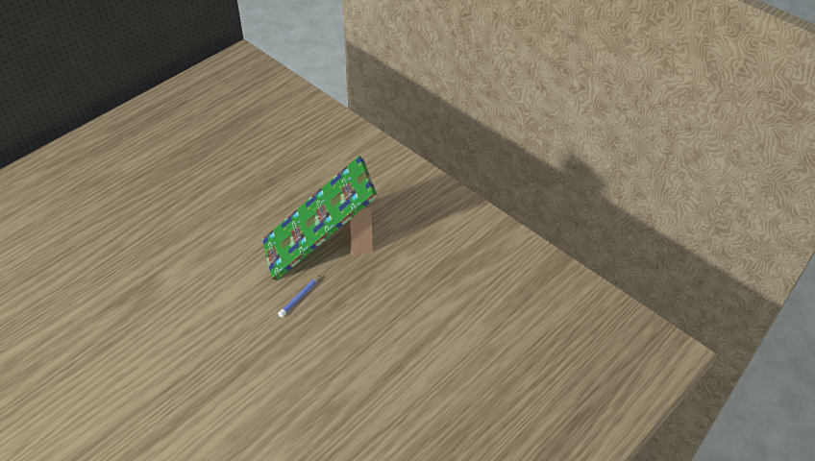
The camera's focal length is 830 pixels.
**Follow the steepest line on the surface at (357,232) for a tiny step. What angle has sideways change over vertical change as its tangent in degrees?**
approximately 0 degrees

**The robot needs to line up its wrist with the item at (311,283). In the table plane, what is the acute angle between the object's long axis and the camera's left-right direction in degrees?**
approximately 54 degrees

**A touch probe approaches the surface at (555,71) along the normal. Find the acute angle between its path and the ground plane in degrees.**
approximately 0 degrees

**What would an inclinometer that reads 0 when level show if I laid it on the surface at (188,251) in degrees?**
approximately 0 degrees

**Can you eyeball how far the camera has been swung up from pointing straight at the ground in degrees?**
approximately 41 degrees

